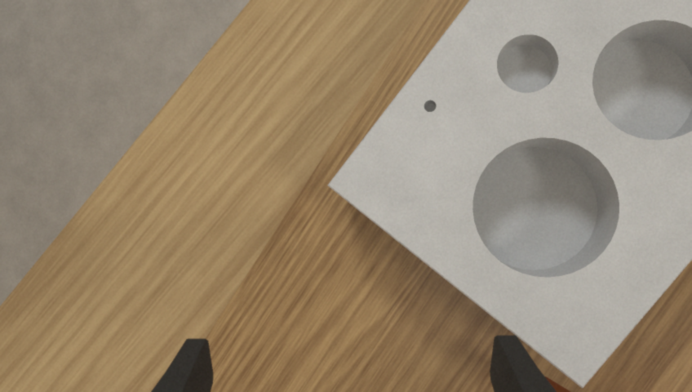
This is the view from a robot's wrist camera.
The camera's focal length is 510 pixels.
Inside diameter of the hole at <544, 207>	47 mm
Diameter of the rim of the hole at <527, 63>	20 mm
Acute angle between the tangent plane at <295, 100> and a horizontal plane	0 degrees
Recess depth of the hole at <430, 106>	5 mm
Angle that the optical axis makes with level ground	80 degrees
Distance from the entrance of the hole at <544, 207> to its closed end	24 mm
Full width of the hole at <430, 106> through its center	4 mm
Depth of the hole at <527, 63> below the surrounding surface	11 mm
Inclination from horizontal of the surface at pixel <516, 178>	0 degrees
